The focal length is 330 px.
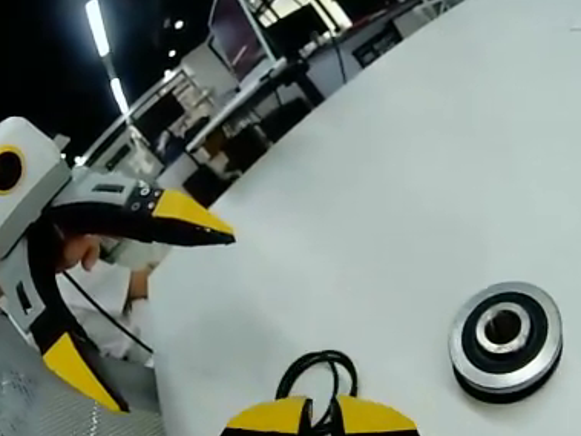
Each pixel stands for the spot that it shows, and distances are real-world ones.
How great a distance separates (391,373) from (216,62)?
16.307 feet

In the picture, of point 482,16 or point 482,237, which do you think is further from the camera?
point 482,16

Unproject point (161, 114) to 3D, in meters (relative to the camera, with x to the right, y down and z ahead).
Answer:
(-1.360, -1.088, 3.106)

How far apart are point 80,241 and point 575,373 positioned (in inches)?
11.94

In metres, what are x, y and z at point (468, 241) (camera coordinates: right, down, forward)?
(0.091, 0.011, 0.149)

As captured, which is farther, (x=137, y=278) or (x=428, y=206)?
(x=137, y=278)

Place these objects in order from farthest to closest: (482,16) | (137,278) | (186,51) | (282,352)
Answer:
1. (186,51)
2. (137,278)
3. (482,16)
4. (282,352)

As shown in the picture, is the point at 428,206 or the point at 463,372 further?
the point at 428,206

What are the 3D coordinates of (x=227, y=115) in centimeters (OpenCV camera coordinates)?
(-12.6, -20.1, 61.3)

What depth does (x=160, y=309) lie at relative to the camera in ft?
1.191

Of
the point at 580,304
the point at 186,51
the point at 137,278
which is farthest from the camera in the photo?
the point at 186,51

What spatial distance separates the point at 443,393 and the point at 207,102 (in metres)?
4.365

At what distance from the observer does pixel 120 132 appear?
4207 millimetres

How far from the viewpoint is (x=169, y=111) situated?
312.7 centimetres

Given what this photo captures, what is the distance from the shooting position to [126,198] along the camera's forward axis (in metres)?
0.173

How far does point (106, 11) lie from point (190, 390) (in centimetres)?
359.4

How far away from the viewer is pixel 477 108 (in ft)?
0.778

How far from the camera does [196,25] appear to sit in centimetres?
391.3

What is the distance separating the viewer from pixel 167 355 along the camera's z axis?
0.268m

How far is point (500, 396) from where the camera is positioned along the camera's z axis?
8.4 cm

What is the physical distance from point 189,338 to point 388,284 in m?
0.187

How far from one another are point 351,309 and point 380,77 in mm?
457

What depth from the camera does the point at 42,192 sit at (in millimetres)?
164
